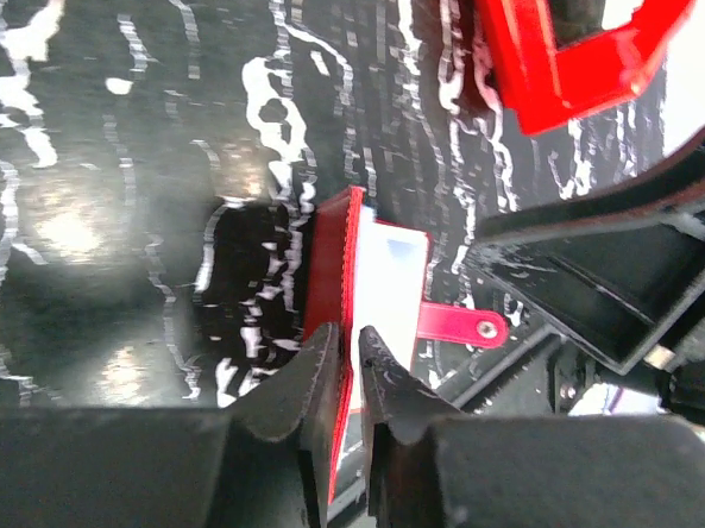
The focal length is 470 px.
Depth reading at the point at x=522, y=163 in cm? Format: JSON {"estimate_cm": 34.8}
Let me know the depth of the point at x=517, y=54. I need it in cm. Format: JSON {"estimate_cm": 27.1}
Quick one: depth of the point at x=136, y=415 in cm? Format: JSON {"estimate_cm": 3.4}
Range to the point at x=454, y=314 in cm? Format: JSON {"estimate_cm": 27.7}
